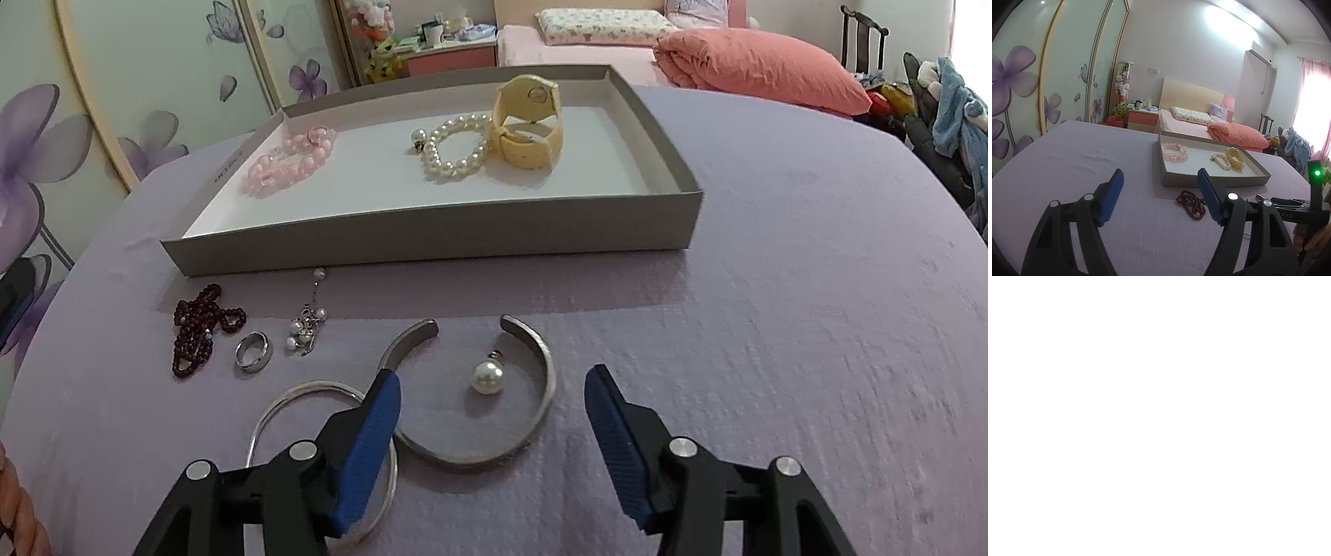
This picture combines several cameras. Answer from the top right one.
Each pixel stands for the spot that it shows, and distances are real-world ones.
spatial distance point (1214, 104) to point (1184, 140): 2.05m
straight-line distance the lilac textured tablecloth at pixel (1076, 161) to the white floor at pixel (1200, 159): 0.32m
closer to camera (the white floor at pixel (1200, 159) vs the lilac textured tablecloth at pixel (1076, 161)): The lilac textured tablecloth
point (1184, 140) range from camera: 0.42m
front-most of point (1214, 104), point (1077, 109): Point (1077, 109)
closest to lens, point (1255, 90) or point (1089, 108): Point (1089, 108)
Euclidean point (1112, 107)–point (1089, 108): 0.78m
